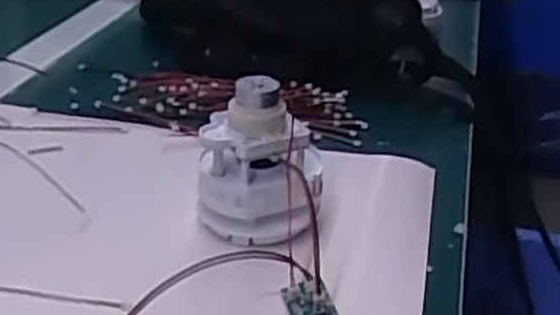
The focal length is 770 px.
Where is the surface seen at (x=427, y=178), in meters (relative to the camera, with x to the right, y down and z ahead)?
(0.101, 0.014, 0.520)

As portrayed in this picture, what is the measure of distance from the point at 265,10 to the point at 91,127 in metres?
0.18

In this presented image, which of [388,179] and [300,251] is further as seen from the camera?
[388,179]

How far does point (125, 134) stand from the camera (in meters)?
0.53

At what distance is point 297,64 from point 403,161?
0.508 feet

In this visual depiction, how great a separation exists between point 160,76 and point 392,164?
20.6 centimetres

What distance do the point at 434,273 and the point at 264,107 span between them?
130mm

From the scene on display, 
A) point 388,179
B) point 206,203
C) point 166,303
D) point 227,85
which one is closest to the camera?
point 166,303

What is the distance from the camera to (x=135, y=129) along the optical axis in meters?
0.54

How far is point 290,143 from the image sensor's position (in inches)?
16.13

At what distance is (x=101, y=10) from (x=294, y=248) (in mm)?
453

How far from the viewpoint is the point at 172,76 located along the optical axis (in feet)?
2.00

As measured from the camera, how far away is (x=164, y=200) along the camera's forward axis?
1.545 feet

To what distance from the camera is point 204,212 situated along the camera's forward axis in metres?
0.42

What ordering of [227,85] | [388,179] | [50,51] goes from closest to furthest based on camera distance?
[388,179] < [227,85] < [50,51]

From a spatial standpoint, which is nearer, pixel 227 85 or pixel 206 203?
pixel 206 203

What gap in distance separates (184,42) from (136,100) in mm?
154

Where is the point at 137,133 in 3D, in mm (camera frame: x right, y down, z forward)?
(-98, -17, 531)

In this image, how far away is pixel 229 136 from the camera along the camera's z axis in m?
0.41

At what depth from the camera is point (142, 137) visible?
0.52m

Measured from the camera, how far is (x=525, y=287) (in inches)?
31.63

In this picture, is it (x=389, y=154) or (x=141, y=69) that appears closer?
(x=389, y=154)

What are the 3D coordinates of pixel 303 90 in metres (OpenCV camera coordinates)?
(0.018, -0.051, 0.586)
